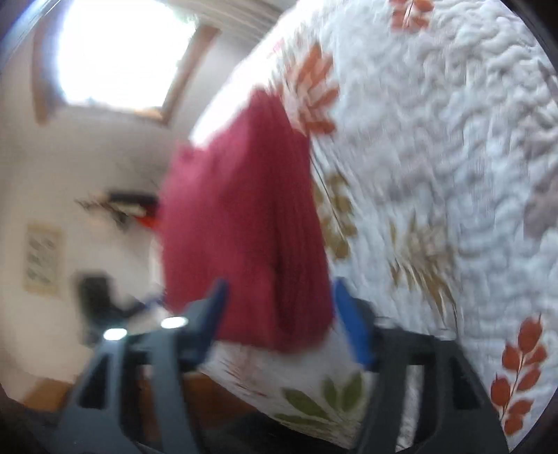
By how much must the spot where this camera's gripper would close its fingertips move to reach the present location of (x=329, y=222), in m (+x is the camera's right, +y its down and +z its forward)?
(0.054, -0.044, 0.108)

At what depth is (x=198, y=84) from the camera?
155.9cm

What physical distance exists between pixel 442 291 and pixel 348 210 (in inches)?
5.10

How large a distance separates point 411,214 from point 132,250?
9.882 ft

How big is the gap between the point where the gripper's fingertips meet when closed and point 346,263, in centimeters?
11.5

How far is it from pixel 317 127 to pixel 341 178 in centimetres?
6.6

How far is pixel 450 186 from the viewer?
0.120 m

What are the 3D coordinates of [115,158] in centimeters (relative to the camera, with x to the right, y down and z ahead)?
(-231.3, -98.3, 221.2)

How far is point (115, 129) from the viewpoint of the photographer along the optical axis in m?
1.778

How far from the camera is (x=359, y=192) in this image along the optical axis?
212 mm

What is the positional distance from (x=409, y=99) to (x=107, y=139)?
3.059m

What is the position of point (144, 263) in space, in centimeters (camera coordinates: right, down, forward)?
(-180.2, 46.4, 240.8)

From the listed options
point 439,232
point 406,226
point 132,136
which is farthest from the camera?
point 132,136

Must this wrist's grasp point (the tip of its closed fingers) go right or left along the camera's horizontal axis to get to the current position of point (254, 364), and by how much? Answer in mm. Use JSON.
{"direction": "left", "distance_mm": 34}

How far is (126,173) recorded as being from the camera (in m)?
2.416

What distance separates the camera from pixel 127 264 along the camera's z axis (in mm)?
2248

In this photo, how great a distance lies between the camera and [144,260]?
7.910 ft

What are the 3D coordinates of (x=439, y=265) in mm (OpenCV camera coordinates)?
(134, 31, 142)

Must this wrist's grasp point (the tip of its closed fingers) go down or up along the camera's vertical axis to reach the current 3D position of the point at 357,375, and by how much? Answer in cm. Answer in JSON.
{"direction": "down", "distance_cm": 10.5}

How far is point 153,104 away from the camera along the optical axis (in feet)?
5.711

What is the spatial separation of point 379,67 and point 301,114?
4.67 inches

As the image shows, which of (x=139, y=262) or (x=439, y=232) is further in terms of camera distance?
(x=139, y=262)

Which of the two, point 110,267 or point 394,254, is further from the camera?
point 110,267

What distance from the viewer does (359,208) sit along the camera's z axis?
0.216m

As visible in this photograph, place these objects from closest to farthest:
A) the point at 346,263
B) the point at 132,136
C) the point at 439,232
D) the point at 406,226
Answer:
the point at 439,232
the point at 406,226
the point at 346,263
the point at 132,136

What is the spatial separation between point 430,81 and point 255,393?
0.392 m
